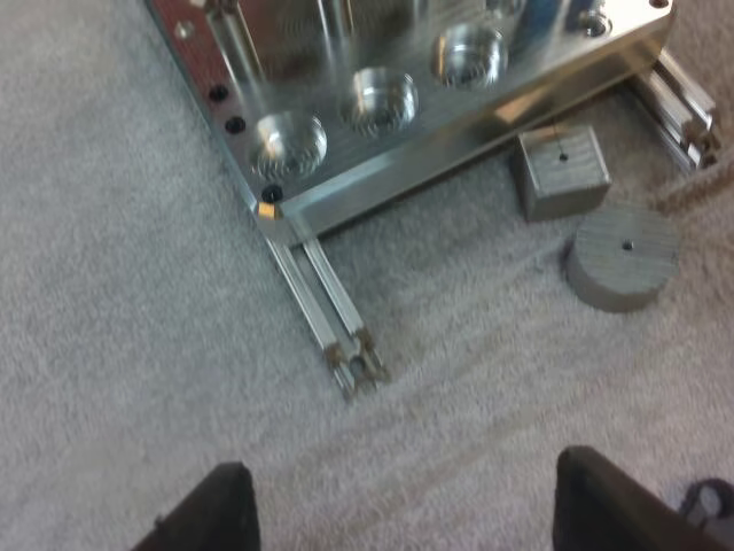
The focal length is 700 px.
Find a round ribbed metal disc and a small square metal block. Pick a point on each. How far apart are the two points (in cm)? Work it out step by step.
Round ribbed metal disc: at (623, 261), depth ≈ 34.4 cm
Small square metal block: at (559, 167), depth ≈ 36.5 cm
Offset across the image ≈ 5.6 cm
Depth offset = 36.5 − 34.4 = 2.1 cm
Distance = √(offset across the image² + depth offset²) = √(5.6² + 2.1²) = 6.0 cm
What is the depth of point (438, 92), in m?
0.355
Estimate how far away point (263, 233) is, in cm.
35.7
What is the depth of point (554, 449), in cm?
33.9
